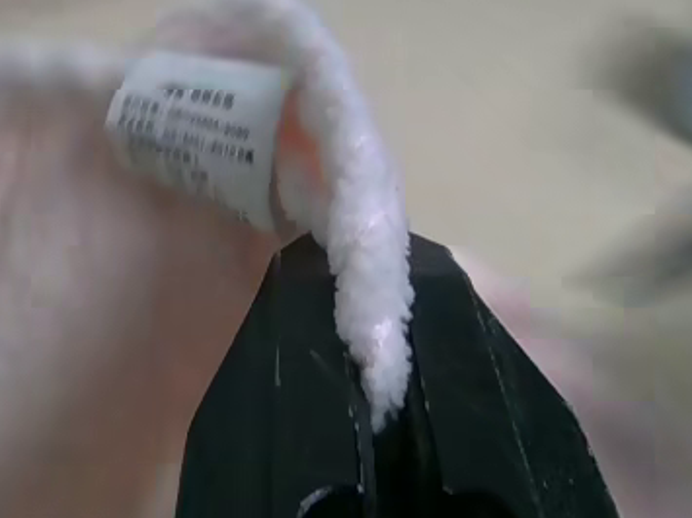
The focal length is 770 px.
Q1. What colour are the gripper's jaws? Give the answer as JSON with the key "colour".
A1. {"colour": "black"}

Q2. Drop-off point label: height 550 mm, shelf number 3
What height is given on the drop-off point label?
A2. The height given is 550 mm.

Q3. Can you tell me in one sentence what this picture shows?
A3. A close-up of a soft, fluffy piece of fabric with a printed tag attached, its edge running down between the jaws of a gripper, against a blurry background.

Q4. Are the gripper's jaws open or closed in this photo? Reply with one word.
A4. Closed

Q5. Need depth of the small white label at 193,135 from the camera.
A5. 0.096 metres.

